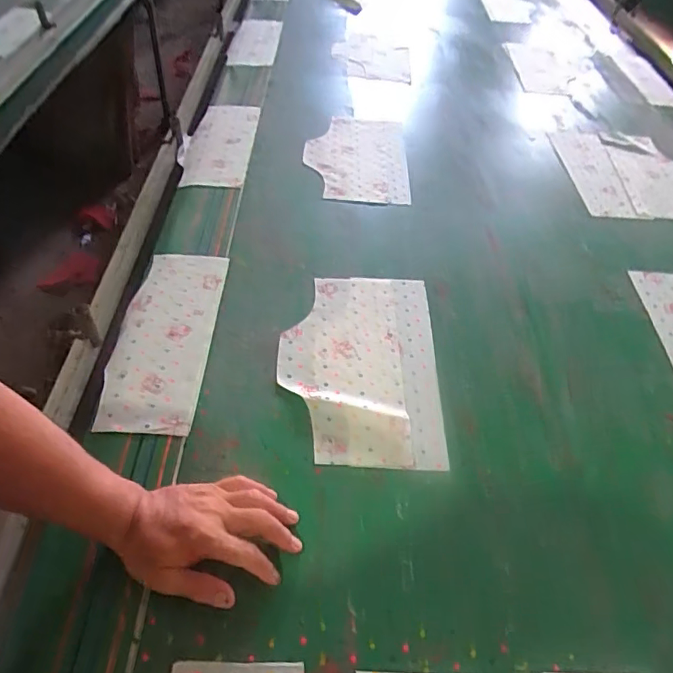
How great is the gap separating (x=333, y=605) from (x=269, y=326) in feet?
1.23

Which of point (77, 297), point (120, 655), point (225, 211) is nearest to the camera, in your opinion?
point (120, 655)

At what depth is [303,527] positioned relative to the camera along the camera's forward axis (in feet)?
1.83

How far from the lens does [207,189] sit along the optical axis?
97.7 centimetres

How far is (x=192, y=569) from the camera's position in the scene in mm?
492

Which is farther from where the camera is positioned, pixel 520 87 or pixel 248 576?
pixel 520 87

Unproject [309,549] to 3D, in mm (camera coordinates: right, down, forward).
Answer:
(-29, 226, 542)

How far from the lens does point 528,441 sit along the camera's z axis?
64.2cm

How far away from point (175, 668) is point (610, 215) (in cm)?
102.8

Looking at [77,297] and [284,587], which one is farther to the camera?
[77,297]

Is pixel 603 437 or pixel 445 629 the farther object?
pixel 603 437

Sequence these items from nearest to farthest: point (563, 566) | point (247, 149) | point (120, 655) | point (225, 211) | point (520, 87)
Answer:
point (120, 655) < point (563, 566) < point (225, 211) < point (247, 149) < point (520, 87)

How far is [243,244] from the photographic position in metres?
0.88

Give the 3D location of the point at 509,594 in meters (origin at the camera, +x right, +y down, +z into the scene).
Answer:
(0.177, 0.265, 0.526)

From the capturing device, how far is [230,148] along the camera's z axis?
3.491 feet

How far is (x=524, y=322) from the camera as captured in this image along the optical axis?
751mm

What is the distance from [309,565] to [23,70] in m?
1.49

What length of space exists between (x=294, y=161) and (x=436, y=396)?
0.61 meters

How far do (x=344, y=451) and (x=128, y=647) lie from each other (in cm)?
28.9

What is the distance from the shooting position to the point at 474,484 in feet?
1.98

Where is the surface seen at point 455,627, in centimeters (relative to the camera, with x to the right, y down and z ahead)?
(11.7, 28.5, 50.2)

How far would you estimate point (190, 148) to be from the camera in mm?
1077

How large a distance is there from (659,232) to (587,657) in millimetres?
792
